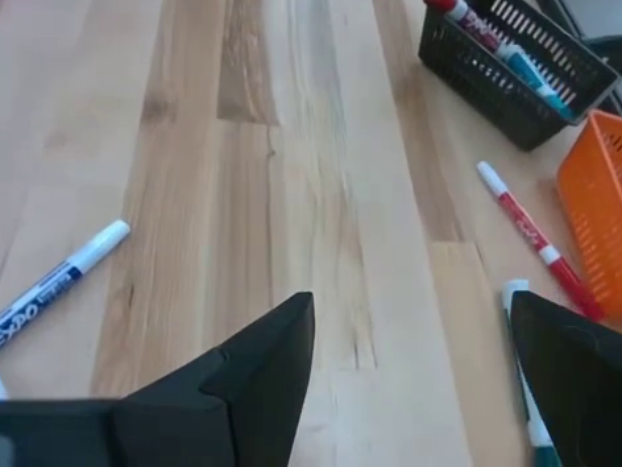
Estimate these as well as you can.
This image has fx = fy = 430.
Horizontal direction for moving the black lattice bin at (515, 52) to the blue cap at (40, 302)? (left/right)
left
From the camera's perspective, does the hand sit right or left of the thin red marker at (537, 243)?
left
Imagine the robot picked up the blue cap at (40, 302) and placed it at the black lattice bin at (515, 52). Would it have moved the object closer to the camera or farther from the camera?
farther
